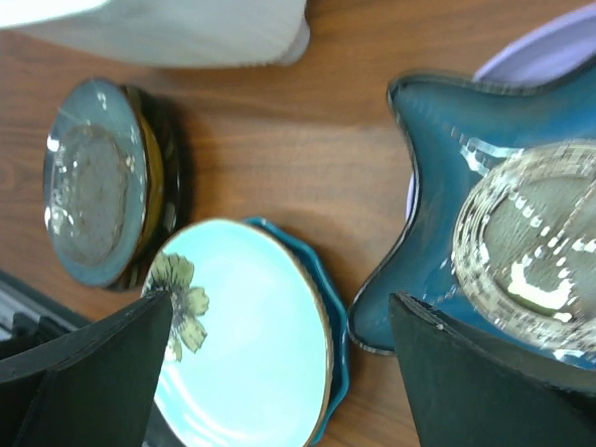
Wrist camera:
Starting at the middle of the photo, does the path to the flower seen at (171, 271) head towards or away from the right border? away from
If this photo were printed on thin paper and viewed from the back against a light, which side would the blue star-shaped plate seen at (493, 247) be on, right or left? left
If this photo were rotated a quarter turn anticlockwise, which part would the blue star-shaped plate seen at (493, 247) end up in, top or bottom? top
Which side of the frame should the arm head for if it wants to avoid the flower seen at (171, 271): left or right? right
